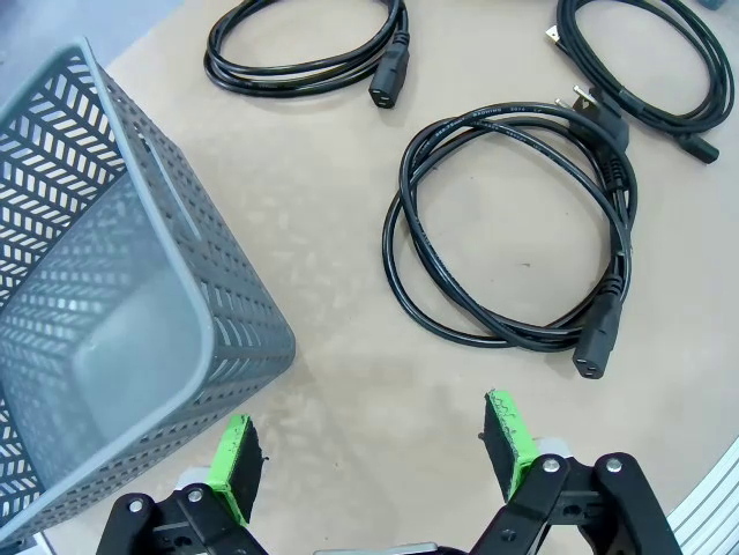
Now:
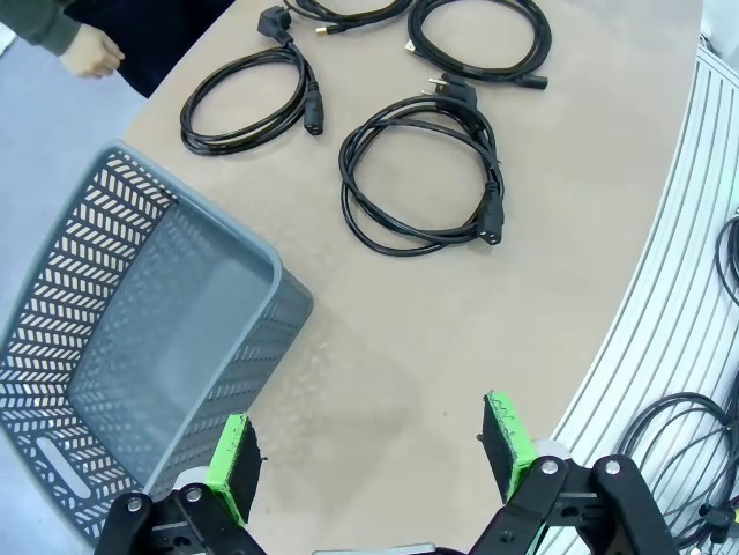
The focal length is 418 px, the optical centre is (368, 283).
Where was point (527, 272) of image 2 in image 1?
[607, 418]
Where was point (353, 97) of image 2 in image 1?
[455, 73]
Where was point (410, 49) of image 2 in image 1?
[553, 37]
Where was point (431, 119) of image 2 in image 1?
[555, 145]
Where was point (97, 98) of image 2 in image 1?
out of view
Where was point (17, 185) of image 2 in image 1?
hidden
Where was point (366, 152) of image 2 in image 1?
[448, 158]
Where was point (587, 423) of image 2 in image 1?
out of view
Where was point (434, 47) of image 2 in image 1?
[587, 48]
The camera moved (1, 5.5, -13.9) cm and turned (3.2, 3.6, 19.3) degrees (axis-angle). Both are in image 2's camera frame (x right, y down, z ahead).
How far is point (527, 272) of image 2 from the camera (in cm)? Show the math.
Same point in image 1: (607, 418)
Lens distortion: too large to triangulate
Depth ≈ 36.5 cm
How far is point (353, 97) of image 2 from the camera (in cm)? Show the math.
Same point in image 1: (455, 73)
Lens distortion: too large to triangulate
Depth ≈ 41.7 cm
